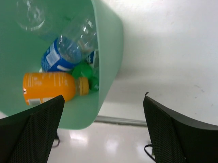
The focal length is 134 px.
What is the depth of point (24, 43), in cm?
28.0
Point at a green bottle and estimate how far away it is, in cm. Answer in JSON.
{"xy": [85, 72], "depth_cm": 32.0}
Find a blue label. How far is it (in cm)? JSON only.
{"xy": [52, 58], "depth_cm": 25.6}
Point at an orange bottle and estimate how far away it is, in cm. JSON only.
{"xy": [48, 86], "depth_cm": 24.3}
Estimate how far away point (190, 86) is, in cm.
38.5
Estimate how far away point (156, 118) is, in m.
0.108
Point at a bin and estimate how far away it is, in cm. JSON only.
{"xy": [110, 51], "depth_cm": 21.2}
